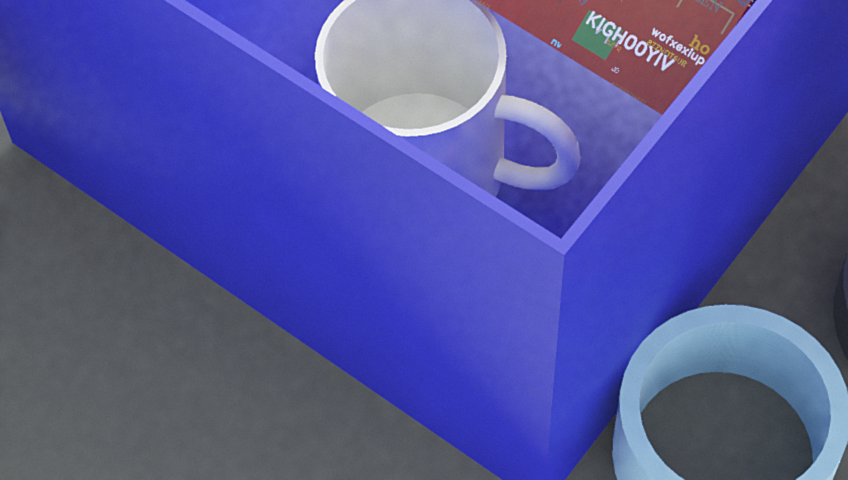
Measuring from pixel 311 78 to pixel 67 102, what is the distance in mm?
140

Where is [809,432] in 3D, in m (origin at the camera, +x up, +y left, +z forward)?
(-0.081, -0.162, 0.837)

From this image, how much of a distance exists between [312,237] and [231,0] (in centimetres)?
22.4

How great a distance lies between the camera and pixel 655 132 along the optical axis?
65.5 centimetres

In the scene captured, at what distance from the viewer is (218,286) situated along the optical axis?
880 millimetres

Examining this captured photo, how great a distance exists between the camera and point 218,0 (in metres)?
0.951

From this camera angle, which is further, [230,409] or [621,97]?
[621,97]

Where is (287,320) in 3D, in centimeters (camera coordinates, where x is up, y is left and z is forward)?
(-3.5, 5.9, 85.6)

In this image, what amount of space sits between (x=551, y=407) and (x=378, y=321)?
87 mm

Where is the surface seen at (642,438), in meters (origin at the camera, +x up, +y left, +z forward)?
(-0.079, -0.086, 0.788)

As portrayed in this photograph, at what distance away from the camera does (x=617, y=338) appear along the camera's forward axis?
2.518 feet

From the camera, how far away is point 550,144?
2.979ft

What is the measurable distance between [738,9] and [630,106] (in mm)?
133

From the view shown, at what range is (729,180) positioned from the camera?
30.75 inches

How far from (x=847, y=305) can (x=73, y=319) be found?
33.3 cm

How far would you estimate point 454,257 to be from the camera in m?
0.691

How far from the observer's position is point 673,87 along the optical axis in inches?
31.48

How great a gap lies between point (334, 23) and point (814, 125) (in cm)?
21.3

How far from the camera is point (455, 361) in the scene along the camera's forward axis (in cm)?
76.5
